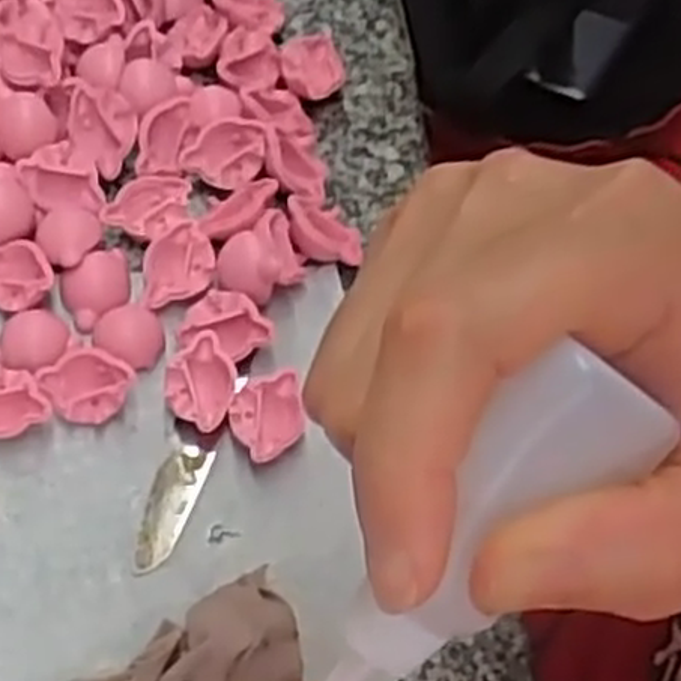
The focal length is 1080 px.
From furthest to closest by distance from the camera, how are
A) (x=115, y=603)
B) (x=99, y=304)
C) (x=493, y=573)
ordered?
1. (x=99, y=304)
2. (x=115, y=603)
3. (x=493, y=573)

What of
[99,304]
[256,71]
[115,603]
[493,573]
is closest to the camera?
[493,573]

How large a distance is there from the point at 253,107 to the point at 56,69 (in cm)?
8.4

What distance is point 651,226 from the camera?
0.572 feet

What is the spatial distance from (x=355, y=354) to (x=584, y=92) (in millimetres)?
633

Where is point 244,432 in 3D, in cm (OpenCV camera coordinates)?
(-3.7, 3.5, 40.9)

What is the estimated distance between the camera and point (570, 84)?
2.556 ft

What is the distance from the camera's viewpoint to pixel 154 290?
0.436m

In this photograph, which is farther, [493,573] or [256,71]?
[256,71]

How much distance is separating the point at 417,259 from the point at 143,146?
0.296 meters

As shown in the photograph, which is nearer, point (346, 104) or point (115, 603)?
point (115, 603)

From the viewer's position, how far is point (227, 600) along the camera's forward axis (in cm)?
37.8

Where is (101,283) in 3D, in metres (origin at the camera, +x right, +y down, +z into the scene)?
(-0.097, -0.023, 0.434)

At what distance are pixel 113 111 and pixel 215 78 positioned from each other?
5.8 cm

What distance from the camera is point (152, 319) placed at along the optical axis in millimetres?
430

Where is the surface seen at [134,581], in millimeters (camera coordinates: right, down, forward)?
(-76, 89, 386)

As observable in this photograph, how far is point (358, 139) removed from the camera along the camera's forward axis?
0.496m

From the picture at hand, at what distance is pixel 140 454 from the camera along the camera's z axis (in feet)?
1.353

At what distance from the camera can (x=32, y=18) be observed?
46.7 cm

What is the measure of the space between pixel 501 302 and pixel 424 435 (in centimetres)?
2.2

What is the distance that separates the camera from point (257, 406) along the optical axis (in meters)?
0.414
